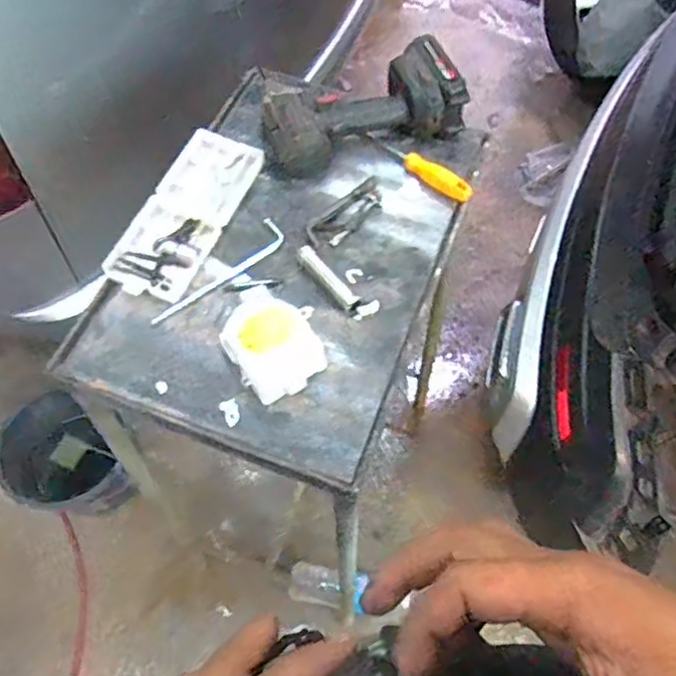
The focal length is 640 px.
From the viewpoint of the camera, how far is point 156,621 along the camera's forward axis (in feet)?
4.380

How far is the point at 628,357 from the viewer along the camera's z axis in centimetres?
103.8

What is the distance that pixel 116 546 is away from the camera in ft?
4.527

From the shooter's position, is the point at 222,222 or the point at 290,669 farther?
the point at 222,222

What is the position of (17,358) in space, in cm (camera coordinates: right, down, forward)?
(-80.1, 5.0, 160.6)

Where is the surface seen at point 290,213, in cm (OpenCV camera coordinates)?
(-5.4, -14.4, 74.1)

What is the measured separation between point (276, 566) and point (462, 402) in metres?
0.582

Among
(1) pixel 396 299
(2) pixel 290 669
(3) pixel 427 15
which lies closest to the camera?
(2) pixel 290 669

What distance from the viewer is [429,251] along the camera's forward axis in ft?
2.293

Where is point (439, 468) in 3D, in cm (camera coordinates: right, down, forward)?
(25.1, 32.3, 159.0)

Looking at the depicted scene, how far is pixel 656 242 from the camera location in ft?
3.524

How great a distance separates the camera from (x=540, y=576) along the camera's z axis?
26.6 cm

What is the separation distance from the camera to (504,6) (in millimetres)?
2292

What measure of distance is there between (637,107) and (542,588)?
48.13 inches

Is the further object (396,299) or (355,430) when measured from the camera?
(396,299)

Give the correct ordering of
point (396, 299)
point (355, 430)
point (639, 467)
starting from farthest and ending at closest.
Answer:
point (639, 467)
point (396, 299)
point (355, 430)

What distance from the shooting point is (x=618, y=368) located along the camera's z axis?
1.039 metres

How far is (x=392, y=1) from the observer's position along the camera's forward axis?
2.466 meters

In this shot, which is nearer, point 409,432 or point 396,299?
point 396,299

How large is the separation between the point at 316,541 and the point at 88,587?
1.604 ft

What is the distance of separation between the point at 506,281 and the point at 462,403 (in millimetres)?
364

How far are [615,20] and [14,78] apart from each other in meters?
1.484

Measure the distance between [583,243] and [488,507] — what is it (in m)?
0.691
